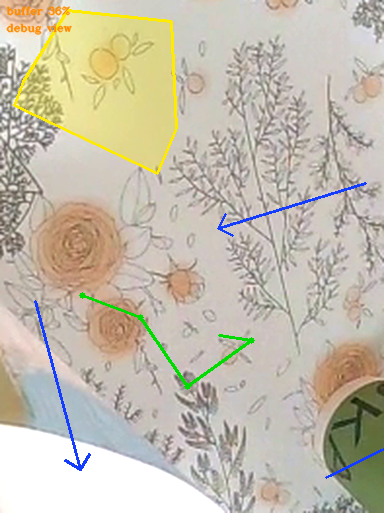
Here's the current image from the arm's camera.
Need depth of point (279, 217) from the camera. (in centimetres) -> 38.7cm
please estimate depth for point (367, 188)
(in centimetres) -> 40.5cm
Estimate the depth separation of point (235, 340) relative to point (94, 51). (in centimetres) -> 5.4cm
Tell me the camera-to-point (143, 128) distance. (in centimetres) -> 35.1cm
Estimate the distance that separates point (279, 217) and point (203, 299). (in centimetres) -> 5.6cm
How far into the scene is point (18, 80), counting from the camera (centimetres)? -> 32.6cm
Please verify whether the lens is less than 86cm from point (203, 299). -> Yes
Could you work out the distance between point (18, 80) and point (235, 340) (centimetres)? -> 16.0cm
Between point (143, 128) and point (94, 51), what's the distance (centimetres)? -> 3.7cm
